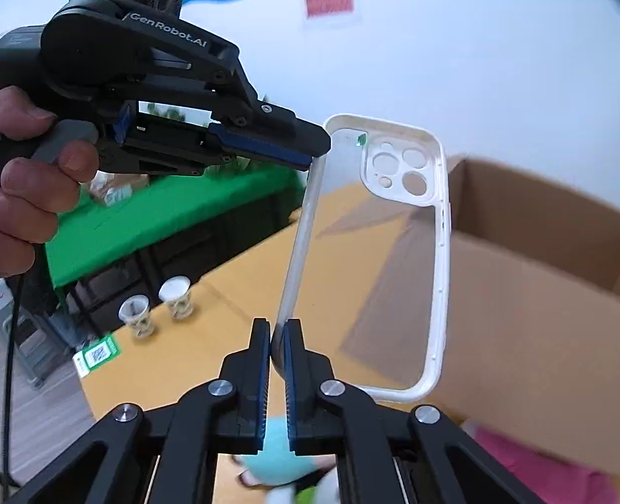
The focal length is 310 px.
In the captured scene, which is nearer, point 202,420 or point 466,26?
point 202,420

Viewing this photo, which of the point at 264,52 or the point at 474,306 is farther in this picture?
the point at 264,52

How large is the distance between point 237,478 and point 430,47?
1.205 meters

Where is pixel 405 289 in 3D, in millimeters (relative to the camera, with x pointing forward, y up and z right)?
(329, -42, 106)

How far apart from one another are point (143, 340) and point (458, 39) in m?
1.225

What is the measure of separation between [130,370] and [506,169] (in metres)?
0.879

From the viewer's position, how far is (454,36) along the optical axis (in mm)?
717

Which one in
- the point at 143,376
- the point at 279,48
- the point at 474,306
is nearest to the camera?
the point at 474,306

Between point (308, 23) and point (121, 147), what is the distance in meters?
1.228

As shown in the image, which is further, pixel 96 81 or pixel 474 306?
pixel 474 306

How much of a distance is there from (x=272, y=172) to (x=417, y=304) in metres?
1.228

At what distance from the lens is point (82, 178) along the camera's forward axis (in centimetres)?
10.8

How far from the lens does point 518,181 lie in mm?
503

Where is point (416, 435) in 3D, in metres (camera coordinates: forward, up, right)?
(0.064, -0.046, 0.028)

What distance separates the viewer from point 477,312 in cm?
28.3

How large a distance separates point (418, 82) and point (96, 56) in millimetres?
1048

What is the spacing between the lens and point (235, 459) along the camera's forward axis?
0.399 metres

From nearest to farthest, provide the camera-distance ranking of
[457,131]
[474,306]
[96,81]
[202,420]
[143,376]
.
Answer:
[202,420] → [96,81] → [474,306] → [143,376] → [457,131]

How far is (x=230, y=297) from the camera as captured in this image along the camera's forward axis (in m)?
0.729

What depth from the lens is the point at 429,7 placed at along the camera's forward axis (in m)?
0.705

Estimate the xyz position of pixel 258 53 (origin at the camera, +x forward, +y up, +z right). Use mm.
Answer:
(1221, 936, -219)

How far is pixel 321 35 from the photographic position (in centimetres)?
99.6

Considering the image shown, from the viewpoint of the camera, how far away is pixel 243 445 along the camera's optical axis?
67mm
